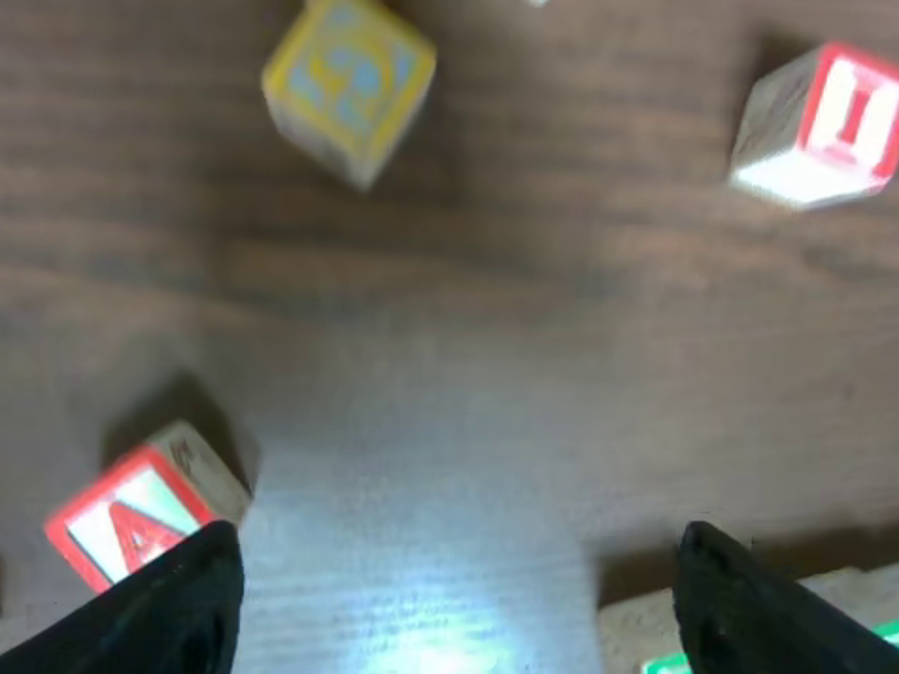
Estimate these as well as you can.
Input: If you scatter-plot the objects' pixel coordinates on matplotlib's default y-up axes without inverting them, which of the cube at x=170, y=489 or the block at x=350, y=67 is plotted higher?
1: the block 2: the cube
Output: 2
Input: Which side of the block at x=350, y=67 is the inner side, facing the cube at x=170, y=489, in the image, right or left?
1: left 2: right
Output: 1
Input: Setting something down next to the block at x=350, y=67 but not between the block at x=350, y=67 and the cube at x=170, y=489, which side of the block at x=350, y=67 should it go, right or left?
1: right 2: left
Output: 1
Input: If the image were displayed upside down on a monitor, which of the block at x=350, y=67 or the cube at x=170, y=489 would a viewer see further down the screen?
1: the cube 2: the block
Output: 2
